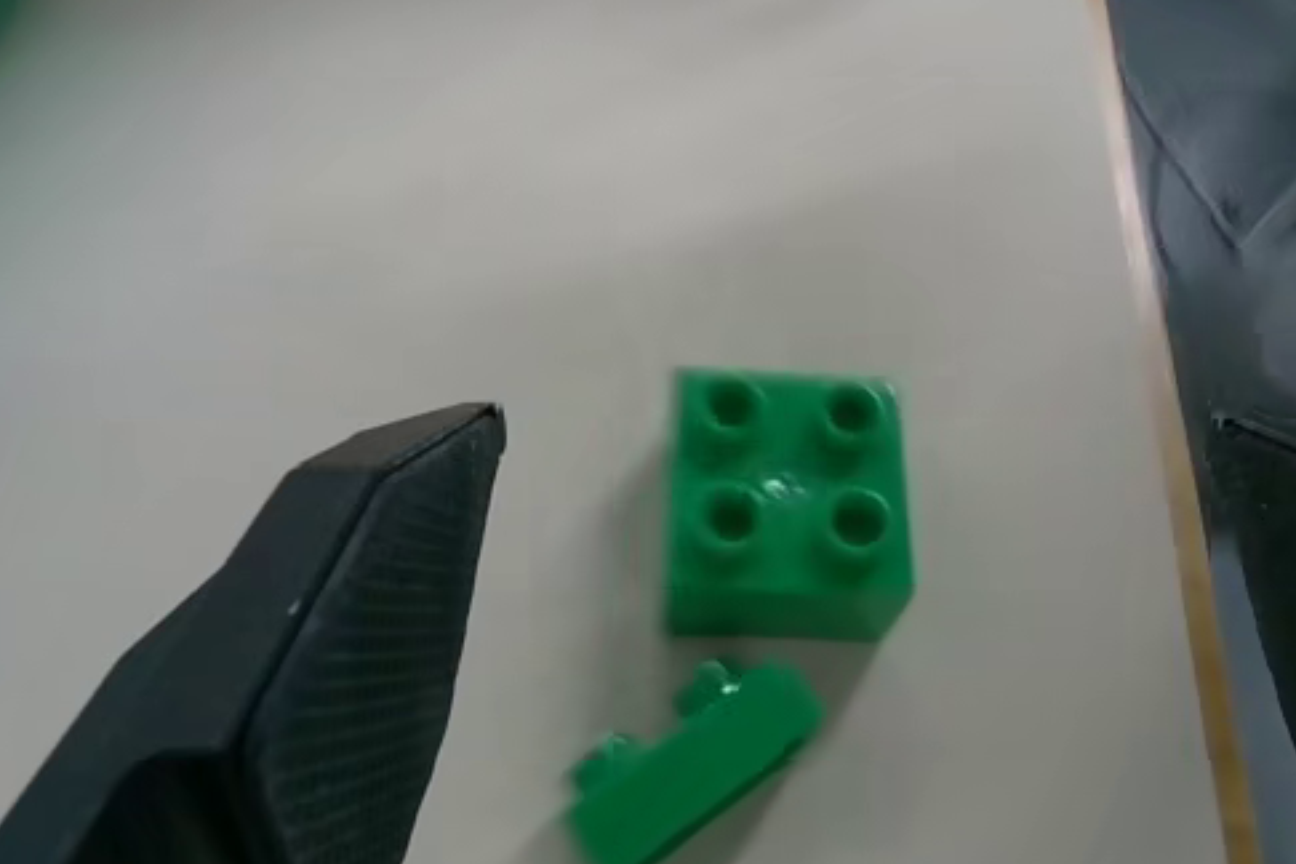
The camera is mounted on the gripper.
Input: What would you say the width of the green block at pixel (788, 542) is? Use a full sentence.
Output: The green block at pixel (788, 542) has a width of 1.2 inches.
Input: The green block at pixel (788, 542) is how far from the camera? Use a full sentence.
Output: Relative to the camera, the green block at pixel (788, 542) sits at a depth of 5.3 inches.
